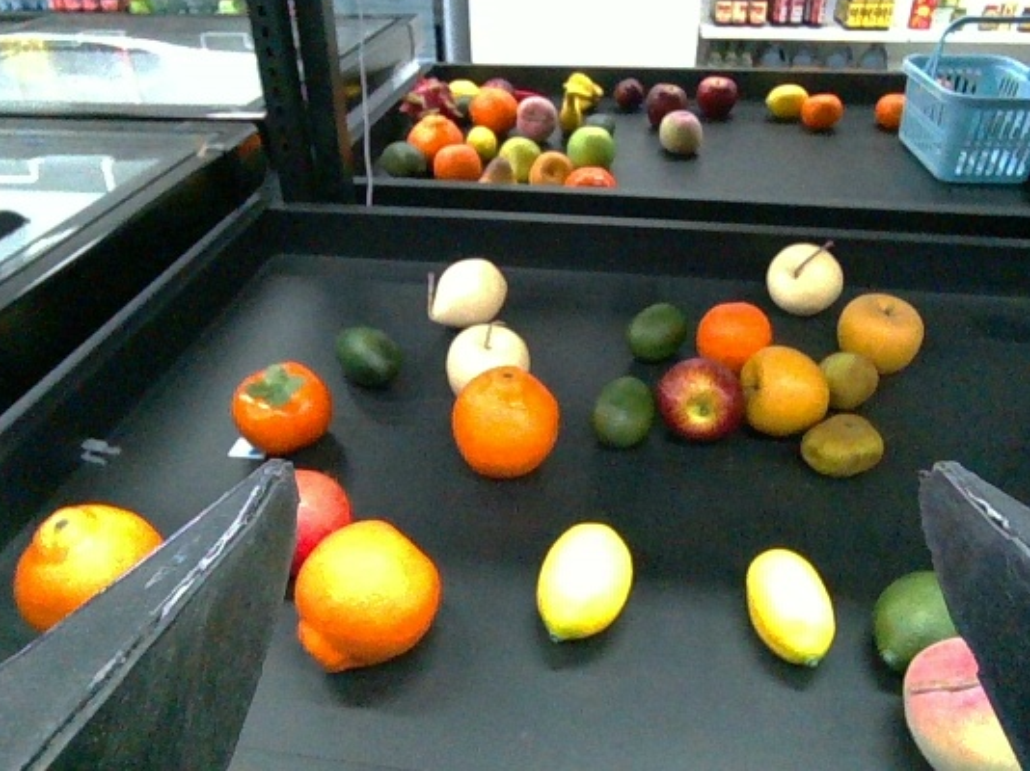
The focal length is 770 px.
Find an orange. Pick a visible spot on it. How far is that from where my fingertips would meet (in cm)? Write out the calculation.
Where the fingertips would meet: pixel (601, 490), depth: about 10.0 cm
Orange: pixel (367, 583), depth: about 51.4 cm
Forward = object depth - fingertip depth = 51.4 - 10.0 = 41.4 cm
Right of the fingertips: about -12.4 cm
Down from the fingertips: about 15.6 cm
Distance = sqrt(forward^2 + right^2 + down^2) = sqrt(41.4^2 + (-12.4)^2 + 15.6^2) = 45.9 cm
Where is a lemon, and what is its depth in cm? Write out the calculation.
Pixel: (786, 592)
Edges: (762, 553), (817, 663)
Size in pixels = sqrt((817 - 762)^2 + (663 - 553)^2) = 123 px
Physical size: about 8.5 cm
Distance from the camera = focal length * physical size / size in pixels = 770 * 8.5 / 123 = 53.2 cm
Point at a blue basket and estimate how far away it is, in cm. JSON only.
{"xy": [978, 110], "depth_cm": 146.6}
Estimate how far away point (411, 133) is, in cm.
149.9
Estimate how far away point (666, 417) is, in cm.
74.5
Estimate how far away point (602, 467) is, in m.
0.724
